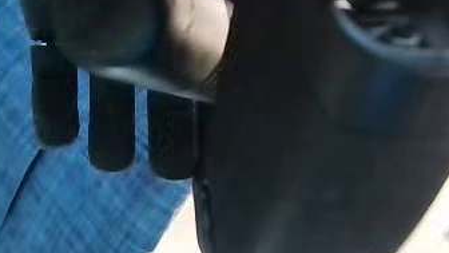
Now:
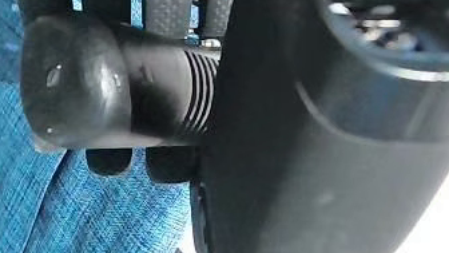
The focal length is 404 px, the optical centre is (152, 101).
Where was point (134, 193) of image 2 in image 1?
[117, 185]
